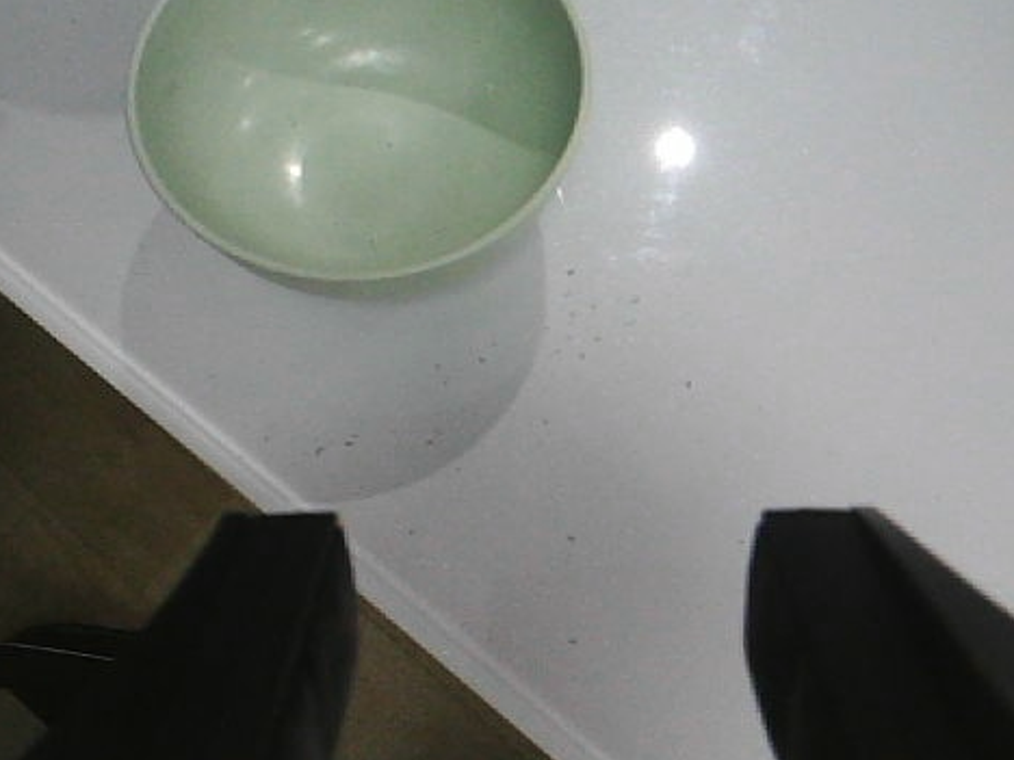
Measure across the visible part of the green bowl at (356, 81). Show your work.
Physical size ≈ 12.9 cm
Edges: (131, 92), (581, 92)
Size in the image = 581 - 131 = 450 px
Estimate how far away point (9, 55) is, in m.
0.387
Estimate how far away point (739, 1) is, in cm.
40.8
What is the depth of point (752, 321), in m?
0.353
